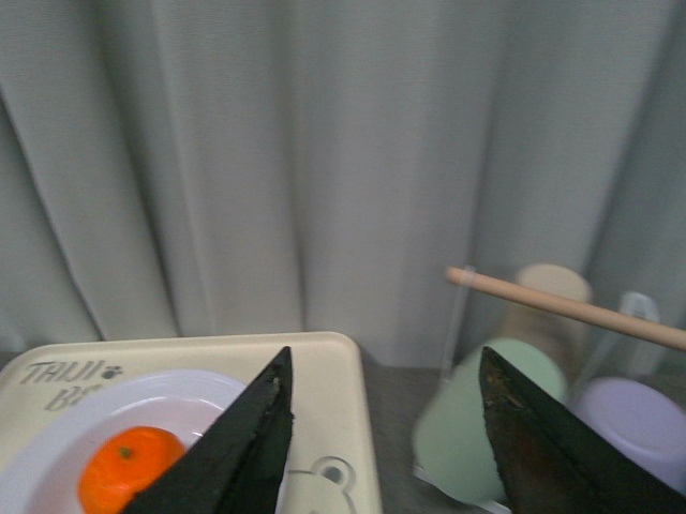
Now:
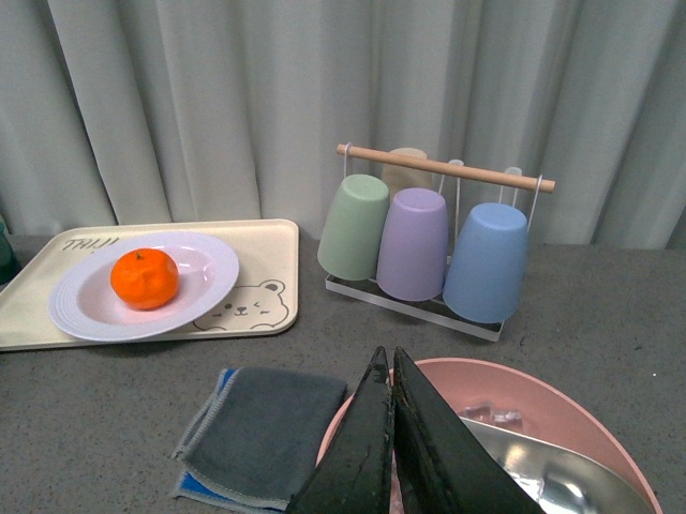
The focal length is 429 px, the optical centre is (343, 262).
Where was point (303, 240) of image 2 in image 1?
[367, 369]
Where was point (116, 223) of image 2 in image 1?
[100, 338]
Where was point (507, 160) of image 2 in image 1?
[678, 266]
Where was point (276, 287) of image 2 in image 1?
[339, 475]
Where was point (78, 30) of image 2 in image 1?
[29, 85]
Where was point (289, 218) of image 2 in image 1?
[345, 332]
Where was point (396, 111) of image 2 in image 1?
[515, 196]
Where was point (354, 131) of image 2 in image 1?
[454, 227]
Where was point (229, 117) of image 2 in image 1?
[267, 207]
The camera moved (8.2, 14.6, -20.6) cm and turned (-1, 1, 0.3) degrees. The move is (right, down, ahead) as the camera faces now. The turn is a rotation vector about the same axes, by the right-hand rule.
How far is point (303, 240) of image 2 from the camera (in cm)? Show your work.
Same point in image 1: (367, 369)
Lens distortion: small
With the camera's turn undone = (367, 369) rotated by (1, -1, -0.3) degrees = (360, 361)
Disparity in y = 361 - 240 = 121 px
Pixels from centre = 361 - 262 = 99 px
Depth = (focal length · move down - pixels from centre · move ahead) / disparity = (429 · 14.6 - 99 · (-20.6)) / 121 = (6263.4 - (-2039.4)) / 121 = 8302.8 / 121 = 68.6 cm
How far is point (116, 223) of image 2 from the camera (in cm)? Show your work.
Same point in image 1: (100, 338)
Lens distortion: small
With the camera's turn undone = (100, 338) rotated by (1, -1, -0.3) degrees = (91, 332)
Disparity in y = 332 - 223 = 109 px
Pixels from centre = 332 - 262 = 70 px
Depth = (focal length · move down - pixels from centre · move ahead) / disparity = (429 · 14.6 - 70 · (-20.6)) / 109 = (6263.4 - (-1442)) / 109 = 7705.4 / 109 = 70.7 cm
